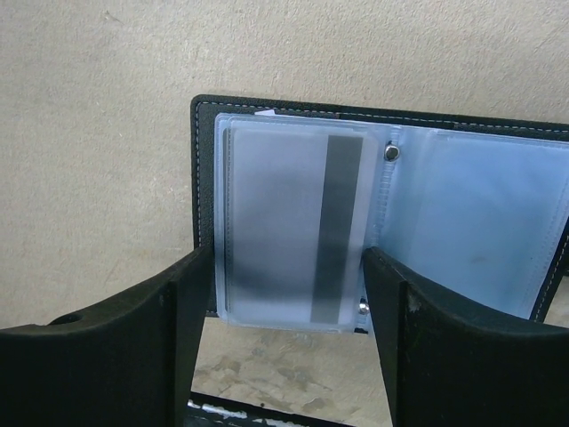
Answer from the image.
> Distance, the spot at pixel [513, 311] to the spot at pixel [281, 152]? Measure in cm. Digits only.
12.0
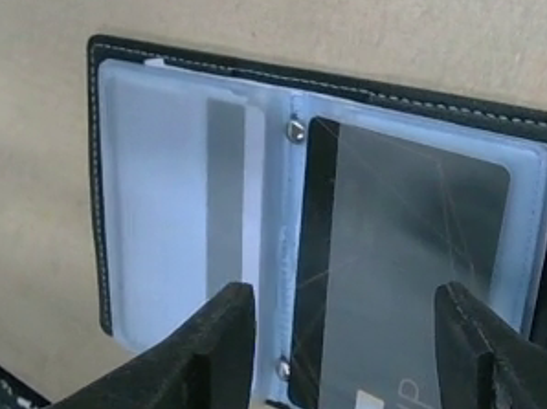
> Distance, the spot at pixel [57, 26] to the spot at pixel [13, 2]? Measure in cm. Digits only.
2.3
